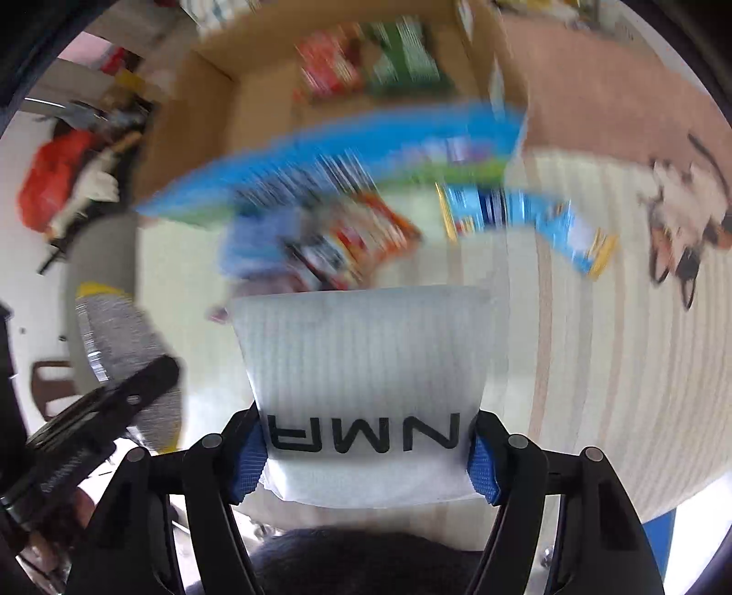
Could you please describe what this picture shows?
A gripper holds a white packet with dark lettering over a striped surface, with colourful wrapped packets and an open cardboard box beyond it and another gripper holding a silver and yellow packet at the left.
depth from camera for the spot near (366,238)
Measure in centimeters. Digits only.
28.4
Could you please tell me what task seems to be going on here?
Packaged items seem to be being sorted or packed at a table with an open cardboard box.
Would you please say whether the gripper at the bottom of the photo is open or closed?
Partly open, around a white packet
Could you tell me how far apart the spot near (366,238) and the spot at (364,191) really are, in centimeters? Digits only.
5.0
